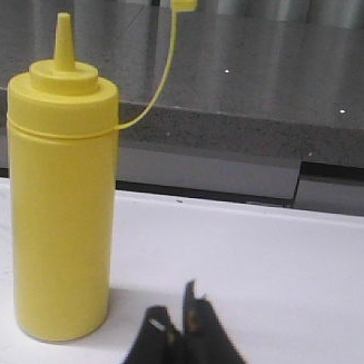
Tool tip moves 20 inches along its heading. Still short of the bottle at (x=60, y=210) afterwards? Format: JSON
Answer:
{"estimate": false}
Would you need to slide right to line up with the bottle at (x=60, y=210)? Format: JSON
Answer:
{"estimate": false}
